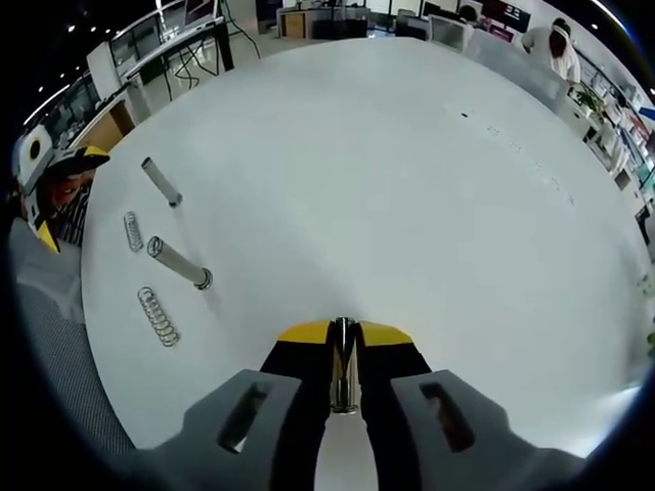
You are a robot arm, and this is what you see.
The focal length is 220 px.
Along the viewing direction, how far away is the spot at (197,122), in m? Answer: The camera is 0.276 m from the spot at (197,122).
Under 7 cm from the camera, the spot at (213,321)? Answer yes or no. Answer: No
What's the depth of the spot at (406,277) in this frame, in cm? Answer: Around 14.4 cm.
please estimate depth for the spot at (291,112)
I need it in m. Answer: The depth is 0.273 m.
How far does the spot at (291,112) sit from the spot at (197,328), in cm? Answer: Around 29.2 cm, point to point.
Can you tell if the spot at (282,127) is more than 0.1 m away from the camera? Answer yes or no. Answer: Yes
